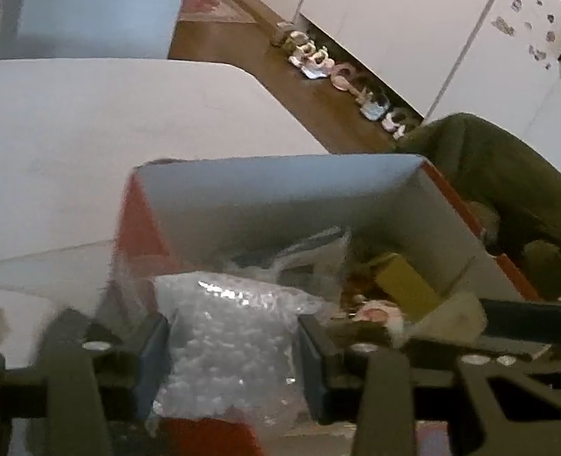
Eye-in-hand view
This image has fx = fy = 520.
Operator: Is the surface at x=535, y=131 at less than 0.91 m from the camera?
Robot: no
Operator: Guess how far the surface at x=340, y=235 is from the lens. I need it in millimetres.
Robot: Looks like 407 mm.
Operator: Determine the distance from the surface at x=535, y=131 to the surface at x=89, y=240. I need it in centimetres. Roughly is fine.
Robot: It's about 181 cm.
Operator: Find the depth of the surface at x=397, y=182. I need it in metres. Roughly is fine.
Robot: Roughly 0.47 m from the viewpoint.
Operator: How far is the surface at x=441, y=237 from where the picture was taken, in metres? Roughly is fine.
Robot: Roughly 0.45 m from the viewpoint.
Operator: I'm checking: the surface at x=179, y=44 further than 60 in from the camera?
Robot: yes
